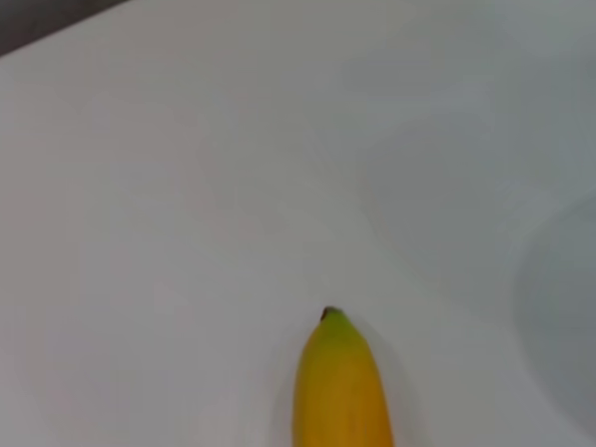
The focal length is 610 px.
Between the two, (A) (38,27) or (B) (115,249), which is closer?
(B) (115,249)

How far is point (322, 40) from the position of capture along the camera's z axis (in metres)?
0.38

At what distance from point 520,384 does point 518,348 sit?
0.01 meters

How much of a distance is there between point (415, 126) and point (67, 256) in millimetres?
187

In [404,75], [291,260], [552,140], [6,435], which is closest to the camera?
[6,435]

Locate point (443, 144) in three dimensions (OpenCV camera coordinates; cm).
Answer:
(7.5, -4.1, 31.7)

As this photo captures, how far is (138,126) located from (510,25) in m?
0.23

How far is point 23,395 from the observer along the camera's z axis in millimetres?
245

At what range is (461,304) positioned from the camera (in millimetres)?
257

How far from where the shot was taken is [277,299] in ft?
0.87

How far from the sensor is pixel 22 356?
256 millimetres

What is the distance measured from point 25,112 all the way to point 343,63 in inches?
7.41

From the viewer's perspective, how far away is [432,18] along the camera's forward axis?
0.39 m

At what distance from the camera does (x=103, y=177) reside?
1.048 ft

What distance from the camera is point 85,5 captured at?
0.45 meters

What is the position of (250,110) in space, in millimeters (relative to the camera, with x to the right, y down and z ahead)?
(-27, -64, 345)

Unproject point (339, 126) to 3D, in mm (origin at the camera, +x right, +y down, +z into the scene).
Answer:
(22, -53, 331)

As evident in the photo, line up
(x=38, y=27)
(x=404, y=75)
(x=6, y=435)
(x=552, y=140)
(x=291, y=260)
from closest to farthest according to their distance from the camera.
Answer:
1. (x=6, y=435)
2. (x=291, y=260)
3. (x=552, y=140)
4. (x=404, y=75)
5. (x=38, y=27)

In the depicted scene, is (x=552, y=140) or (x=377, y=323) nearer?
(x=377, y=323)

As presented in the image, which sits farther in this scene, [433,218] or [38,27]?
[38,27]

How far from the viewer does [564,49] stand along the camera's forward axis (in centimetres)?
35.9

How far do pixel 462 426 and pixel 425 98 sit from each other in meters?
0.18

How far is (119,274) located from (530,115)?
0.22m
